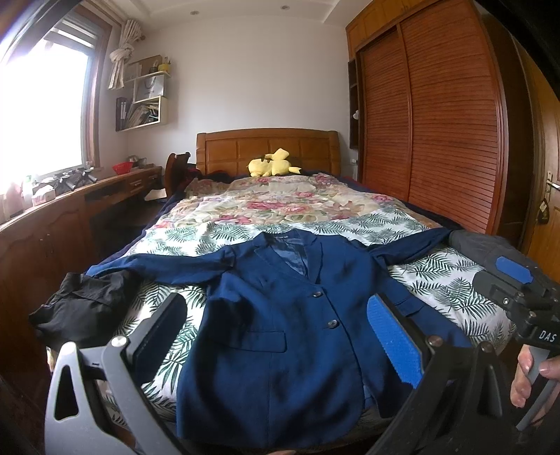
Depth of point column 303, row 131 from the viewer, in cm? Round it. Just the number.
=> 204
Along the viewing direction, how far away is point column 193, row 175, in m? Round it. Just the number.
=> 1.77
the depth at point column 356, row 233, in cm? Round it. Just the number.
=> 82
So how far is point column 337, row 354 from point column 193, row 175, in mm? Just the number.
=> 1841
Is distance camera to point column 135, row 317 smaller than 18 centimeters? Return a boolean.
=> False
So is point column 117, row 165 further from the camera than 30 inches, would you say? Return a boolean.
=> True
